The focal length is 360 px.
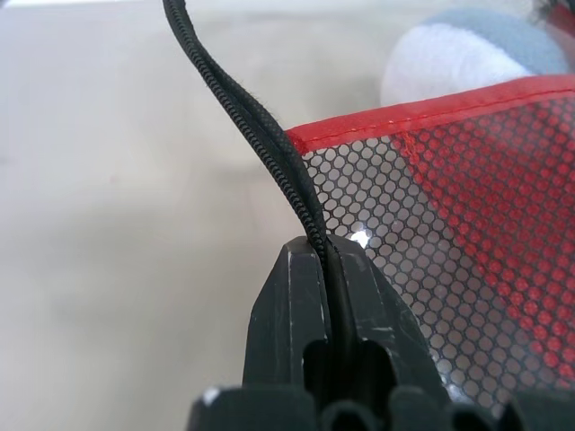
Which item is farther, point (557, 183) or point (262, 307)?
point (557, 183)

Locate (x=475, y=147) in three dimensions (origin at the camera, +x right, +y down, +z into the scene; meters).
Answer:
(0.067, -0.025, 0.125)

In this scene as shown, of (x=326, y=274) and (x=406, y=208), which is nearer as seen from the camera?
(x=326, y=274)

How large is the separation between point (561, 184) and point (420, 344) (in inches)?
3.89

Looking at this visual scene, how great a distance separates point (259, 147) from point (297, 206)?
0.057 feet

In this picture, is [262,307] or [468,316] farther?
[468,316]

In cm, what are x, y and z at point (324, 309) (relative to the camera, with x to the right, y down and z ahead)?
(0.7, 1.7, 6.6)

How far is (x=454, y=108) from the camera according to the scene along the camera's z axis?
5.20 inches

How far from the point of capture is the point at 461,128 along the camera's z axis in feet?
0.418

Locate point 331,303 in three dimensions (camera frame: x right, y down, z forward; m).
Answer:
(0.009, 0.017, 0.070)

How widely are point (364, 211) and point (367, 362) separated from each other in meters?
0.060

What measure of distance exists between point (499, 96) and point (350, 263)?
10.7cm

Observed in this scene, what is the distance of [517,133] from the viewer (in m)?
0.130

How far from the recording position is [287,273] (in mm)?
73

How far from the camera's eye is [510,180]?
0.397 feet

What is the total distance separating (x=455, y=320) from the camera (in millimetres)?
100

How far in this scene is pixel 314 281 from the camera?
0.070 metres

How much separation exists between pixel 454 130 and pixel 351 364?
99 millimetres

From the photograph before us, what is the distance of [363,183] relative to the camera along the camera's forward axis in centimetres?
11.9

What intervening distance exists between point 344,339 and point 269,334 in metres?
0.013

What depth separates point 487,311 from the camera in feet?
0.333
